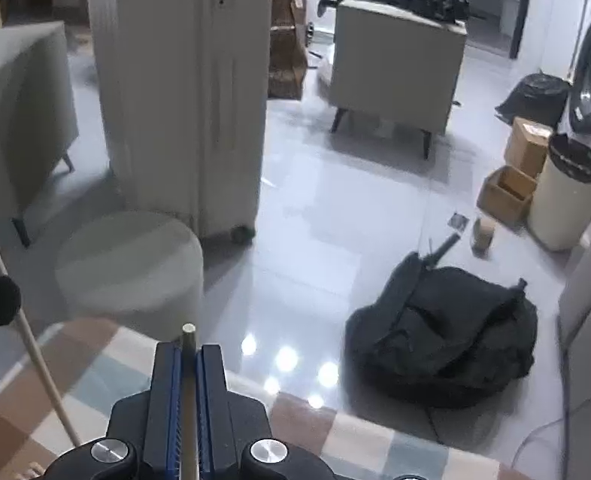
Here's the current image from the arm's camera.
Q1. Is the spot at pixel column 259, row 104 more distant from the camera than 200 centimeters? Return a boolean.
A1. false

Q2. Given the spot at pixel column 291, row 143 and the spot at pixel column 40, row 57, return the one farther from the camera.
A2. the spot at pixel column 291, row 143

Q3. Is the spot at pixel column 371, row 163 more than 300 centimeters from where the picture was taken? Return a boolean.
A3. false

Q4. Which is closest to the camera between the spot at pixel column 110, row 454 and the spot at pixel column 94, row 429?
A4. the spot at pixel column 110, row 454

